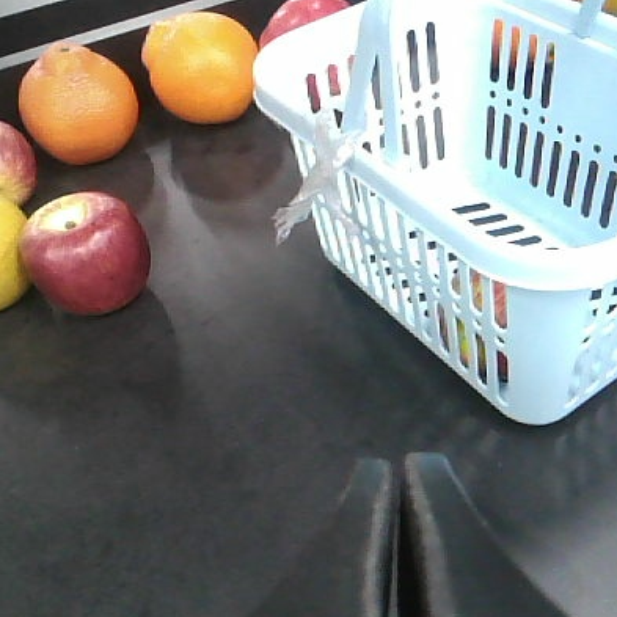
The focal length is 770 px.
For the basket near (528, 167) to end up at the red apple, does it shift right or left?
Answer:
left
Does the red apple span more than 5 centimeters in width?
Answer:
yes
